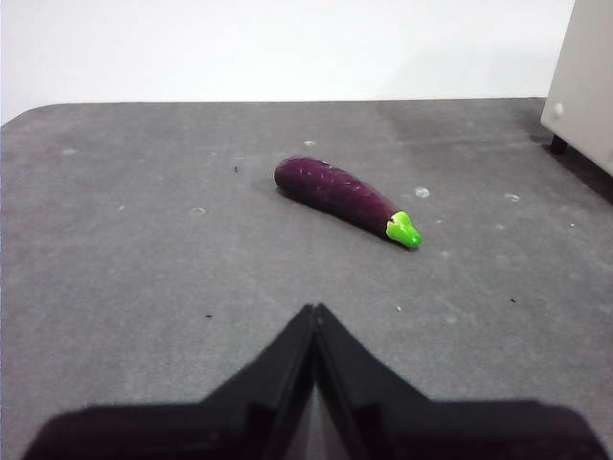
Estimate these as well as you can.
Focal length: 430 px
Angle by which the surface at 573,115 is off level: 89°
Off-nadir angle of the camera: 57°
